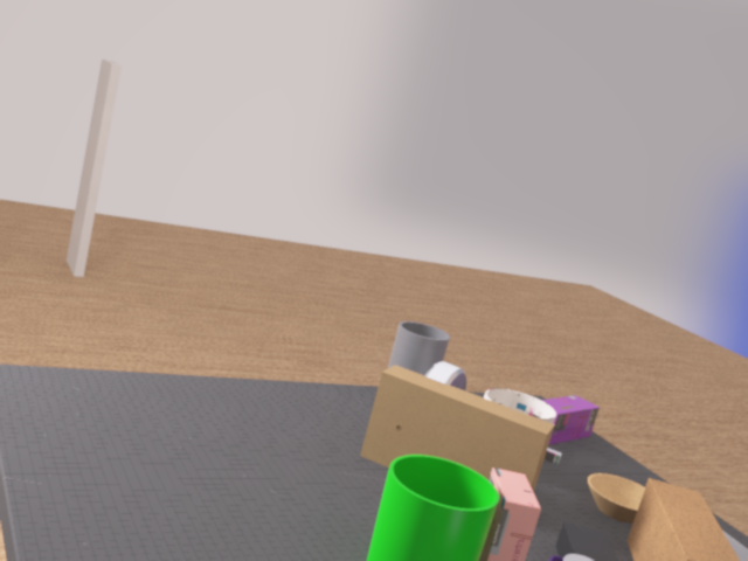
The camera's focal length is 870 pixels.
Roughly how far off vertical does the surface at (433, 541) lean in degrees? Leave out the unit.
1
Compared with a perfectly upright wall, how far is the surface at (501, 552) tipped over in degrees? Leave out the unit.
0
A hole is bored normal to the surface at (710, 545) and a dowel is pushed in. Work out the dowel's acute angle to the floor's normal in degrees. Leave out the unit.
0
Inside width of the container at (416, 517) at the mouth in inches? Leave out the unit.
3.6
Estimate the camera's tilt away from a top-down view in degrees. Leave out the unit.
78
